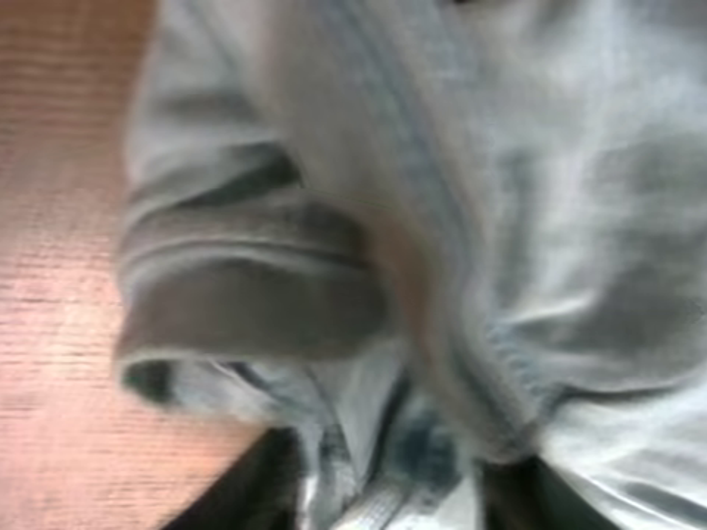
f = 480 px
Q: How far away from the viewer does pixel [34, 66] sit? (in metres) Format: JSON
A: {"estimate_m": 0.065}
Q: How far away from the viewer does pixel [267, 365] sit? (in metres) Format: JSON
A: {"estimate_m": 0.080}
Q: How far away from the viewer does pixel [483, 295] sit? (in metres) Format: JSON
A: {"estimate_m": 0.076}
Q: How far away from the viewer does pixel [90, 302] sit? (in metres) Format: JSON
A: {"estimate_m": 0.084}
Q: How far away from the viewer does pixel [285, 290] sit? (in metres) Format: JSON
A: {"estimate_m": 0.076}
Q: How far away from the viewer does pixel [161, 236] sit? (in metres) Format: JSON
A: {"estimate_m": 0.073}
